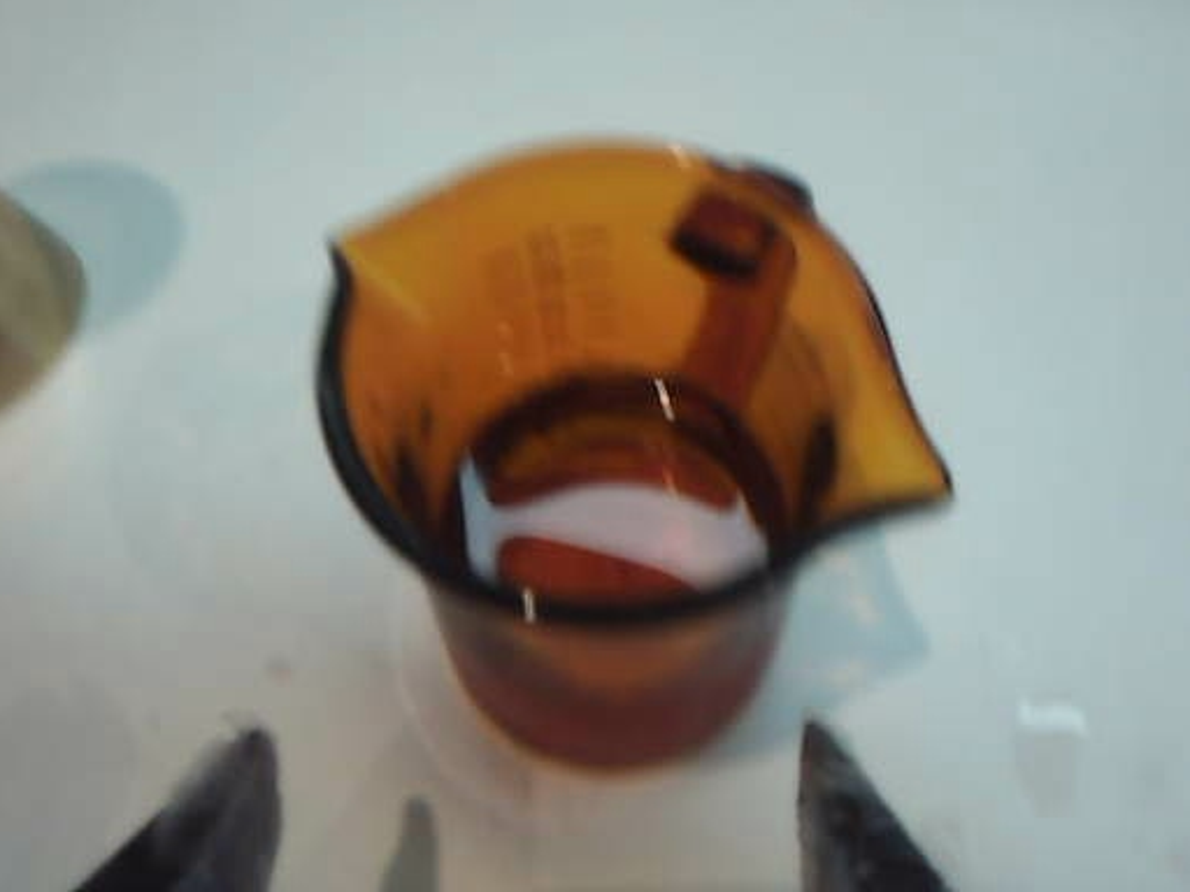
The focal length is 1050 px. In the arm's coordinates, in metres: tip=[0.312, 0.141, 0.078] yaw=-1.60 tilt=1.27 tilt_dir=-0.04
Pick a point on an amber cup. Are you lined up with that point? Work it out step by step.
Amber cup: pixel (565, 340)
Going straight down, the gripper lands: below the image
Offset right in the image ≈ -0.002 m
Offset up in the image ≈ 0.059 m
Image right, in the arm's axes = (cos(yaw), sin(yaw)) = (cos(-1.60), sin(-1.60)) = (-0.029, -1.000)
Image up, in the arm's axes = (-sin(yaw), cos(yaw)) = (1.000, -0.029)
Move = offset right · image right + offset up · image up = -0.002 · (-0.029, -1.000) + 0.059 · (1.000, -0.029) = (0.059, 0.000) m
Target = tip + move = (0.312, 0.141) + (0.059, 0.000) = (0.371, 0.141) m
Length of the move = √(0.059² + 0.000²) = 0.059 m
Lined up (within 0.02 m)? 0.059 ≥ 0.02, so no
